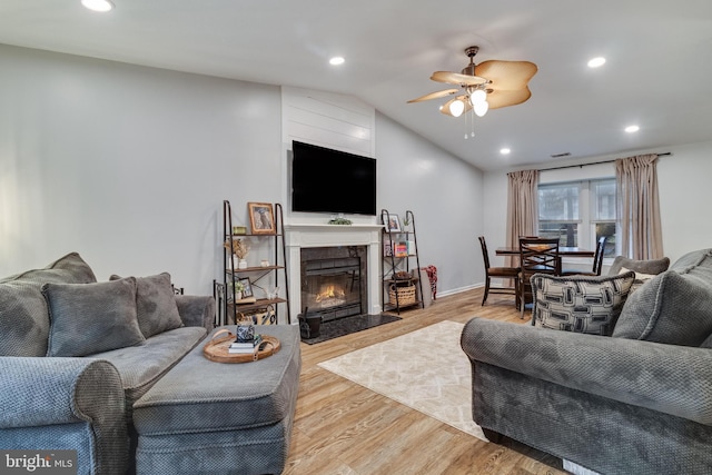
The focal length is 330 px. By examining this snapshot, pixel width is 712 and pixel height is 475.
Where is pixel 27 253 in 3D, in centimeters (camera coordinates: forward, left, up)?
(248, 245, -12)

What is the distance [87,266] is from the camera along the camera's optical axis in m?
2.31

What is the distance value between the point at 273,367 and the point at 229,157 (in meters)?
2.42

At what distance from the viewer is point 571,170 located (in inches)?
229

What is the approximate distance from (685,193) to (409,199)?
3.91 metres

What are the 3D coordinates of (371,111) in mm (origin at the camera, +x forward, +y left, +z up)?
(4500, -203, 1697)

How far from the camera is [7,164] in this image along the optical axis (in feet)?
7.93

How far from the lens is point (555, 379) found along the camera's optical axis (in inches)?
57.0

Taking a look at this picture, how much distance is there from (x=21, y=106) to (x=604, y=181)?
24.2 feet

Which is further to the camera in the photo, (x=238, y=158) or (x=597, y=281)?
(x=238, y=158)

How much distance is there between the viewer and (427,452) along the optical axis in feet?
5.58

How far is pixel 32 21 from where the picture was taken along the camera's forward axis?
7.03ft

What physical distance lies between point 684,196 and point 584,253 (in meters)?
1.99

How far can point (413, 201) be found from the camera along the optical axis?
17.0 ft

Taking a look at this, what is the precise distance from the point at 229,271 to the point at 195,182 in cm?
92

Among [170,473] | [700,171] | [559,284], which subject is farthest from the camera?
[700,171]

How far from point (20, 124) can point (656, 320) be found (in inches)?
159

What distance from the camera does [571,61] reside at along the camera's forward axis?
9.76 feet

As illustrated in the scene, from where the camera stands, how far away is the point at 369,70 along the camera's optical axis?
335 centimetres

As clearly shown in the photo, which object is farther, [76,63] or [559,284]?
[76,63]

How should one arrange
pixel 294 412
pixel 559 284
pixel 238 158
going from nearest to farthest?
pixel 559 284 → pixel 294 412 → pixel 238 158

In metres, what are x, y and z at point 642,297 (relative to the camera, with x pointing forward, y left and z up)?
(1.40, -1.20, -0.25)

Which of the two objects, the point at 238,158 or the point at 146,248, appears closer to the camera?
the point at 146,248
